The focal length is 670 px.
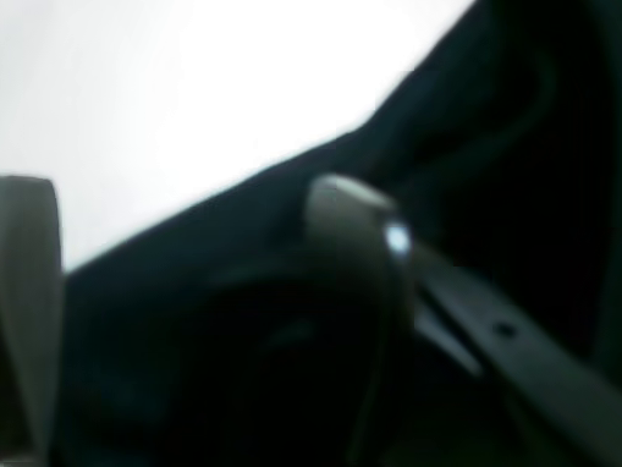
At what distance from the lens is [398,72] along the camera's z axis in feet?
0.894

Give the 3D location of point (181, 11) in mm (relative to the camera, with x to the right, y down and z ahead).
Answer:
(-52, -87, 265)

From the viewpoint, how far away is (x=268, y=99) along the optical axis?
0.839ft

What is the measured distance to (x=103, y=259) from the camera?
0.210 m

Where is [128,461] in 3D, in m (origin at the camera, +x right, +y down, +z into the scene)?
(-0.054, 0.068, 0.190)

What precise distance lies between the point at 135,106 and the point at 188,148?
26 mm

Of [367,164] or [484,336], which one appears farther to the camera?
[367,164]

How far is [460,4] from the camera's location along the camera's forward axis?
293 millimetres

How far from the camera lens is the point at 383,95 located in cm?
26.6

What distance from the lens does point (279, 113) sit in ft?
0.834

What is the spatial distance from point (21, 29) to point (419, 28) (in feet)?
0.512

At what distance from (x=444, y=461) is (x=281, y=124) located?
0.184 meters

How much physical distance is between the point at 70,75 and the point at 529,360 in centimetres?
21.3

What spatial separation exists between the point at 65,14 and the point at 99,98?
0.042m

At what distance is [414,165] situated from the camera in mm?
247

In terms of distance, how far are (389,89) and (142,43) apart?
9.5cm

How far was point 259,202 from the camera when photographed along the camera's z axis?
0.229 metres

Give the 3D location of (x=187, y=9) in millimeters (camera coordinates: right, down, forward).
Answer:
(-50, -88, 266)

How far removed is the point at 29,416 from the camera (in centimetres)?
8.5

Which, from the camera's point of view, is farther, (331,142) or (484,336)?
(331,142)

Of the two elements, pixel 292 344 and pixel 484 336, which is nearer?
pixel 484 336
